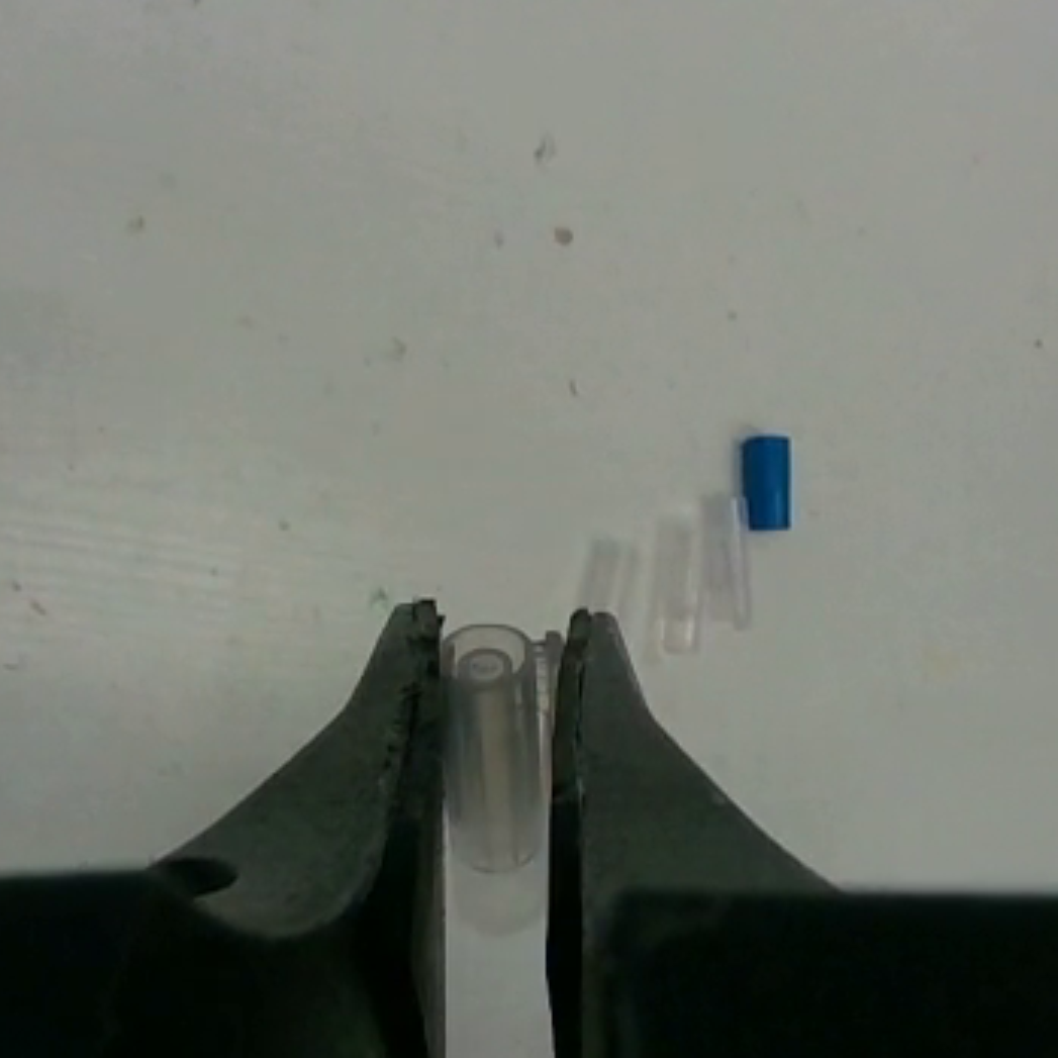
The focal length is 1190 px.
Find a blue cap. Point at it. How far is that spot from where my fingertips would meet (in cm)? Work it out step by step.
Where the fingertips would meet: pixel (535, 638), depth ≈ 14.8 cm
Blue cap: pixel (768, 450), depth ≈ 39.1 cm
Ahead = object depth - fingertip depth = 39.1 - 14.8 = 24.3 cm
Right of the fingertips ≈ 6.3 cm
Down from the fingertips ≈ -2.2 cm
Total distance = √(ahead² + right² + down²) = √(24.3² + 6.3² + (-2.2)²) = 25.2 cm
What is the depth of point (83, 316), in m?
0.279
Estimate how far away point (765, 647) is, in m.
0.395
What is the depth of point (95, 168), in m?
0.284
